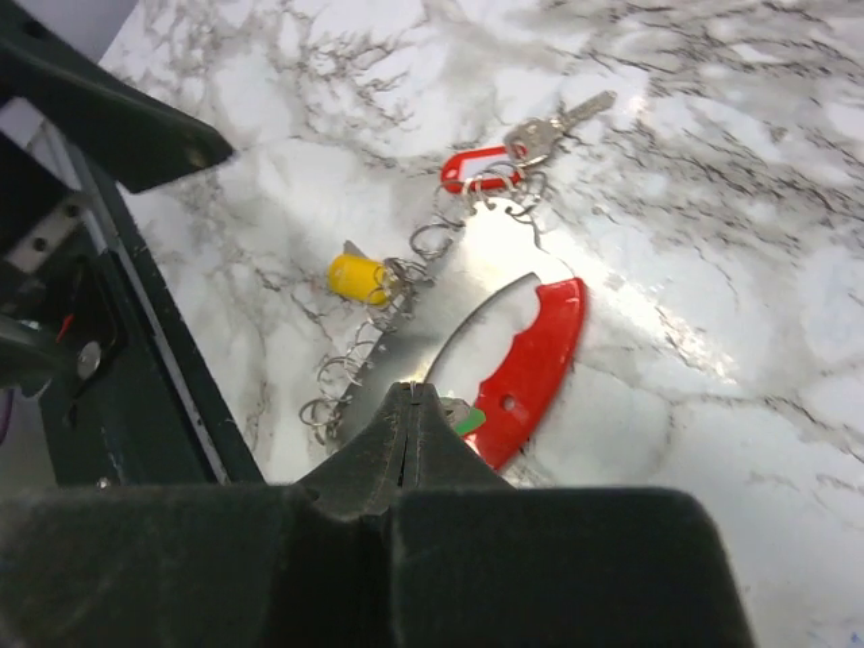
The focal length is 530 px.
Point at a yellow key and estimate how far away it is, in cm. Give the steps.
Location: (355, 277)
Edge pixels: (354, 298), (366, 258)
Size in the image = sqrt((366 - 354)**2 + (298 - 258)**2) = 42 px
Actual size ~ 2.2 cm
Depth = focal length * actual size / size in the image = 530 * 2.2 / 42 = 27.8 cm
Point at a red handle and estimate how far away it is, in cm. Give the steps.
Location: (515, 398)
Edge pixels: (506, 356), (559, 386)
Size in the image = sqrt((559 - 506)**2 + (386 - 356)**2) = 61 px
Actual size ~ 2.6 cm
Depth = focal length * actual size / size in the image = 530 * 2.6 / 61 = 22.6 cm
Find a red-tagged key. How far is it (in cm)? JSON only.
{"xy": [466, 162], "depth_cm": 26.9}
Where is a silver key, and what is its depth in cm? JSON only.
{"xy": [529, 142], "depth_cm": 25.2}
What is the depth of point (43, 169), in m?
0.225
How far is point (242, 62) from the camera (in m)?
0.411
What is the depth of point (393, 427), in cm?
10.9
